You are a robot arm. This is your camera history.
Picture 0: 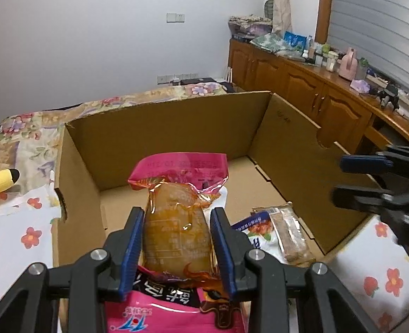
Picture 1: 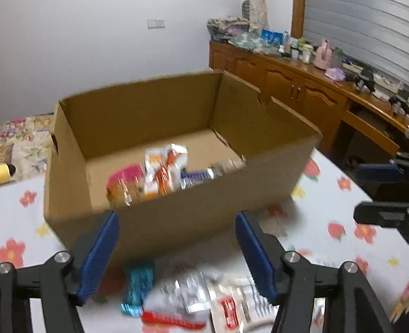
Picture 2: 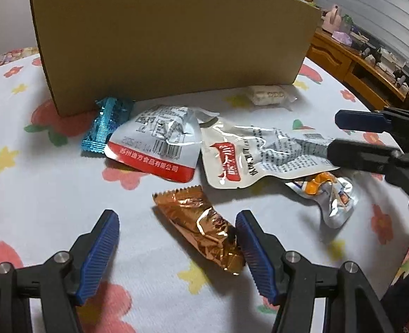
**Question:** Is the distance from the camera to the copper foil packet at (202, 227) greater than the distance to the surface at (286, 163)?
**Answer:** No.

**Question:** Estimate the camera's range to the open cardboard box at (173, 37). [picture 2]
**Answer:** 15.5 centimetres.

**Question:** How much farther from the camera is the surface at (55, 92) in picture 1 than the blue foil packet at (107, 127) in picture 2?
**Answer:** 138.3 centimetres.

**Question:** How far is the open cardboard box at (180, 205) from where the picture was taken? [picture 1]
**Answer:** 17.6 centimetres.

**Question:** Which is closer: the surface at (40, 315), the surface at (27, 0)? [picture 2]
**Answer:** The surface at (40, 315).

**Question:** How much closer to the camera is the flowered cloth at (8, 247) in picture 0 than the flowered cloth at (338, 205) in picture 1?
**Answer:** 12.6 centimetres.

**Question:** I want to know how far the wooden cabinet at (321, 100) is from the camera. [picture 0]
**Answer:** 124.5 centimetres.

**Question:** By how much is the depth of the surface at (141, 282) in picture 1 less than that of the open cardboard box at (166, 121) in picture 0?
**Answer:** 7.8 centimetres.

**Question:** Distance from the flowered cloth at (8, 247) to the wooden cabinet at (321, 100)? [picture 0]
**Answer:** 159.2 centimetres.

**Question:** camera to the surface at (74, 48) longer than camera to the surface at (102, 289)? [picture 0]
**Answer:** Yes.

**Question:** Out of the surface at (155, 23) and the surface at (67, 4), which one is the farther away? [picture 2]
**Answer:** The surface at (155, 23).

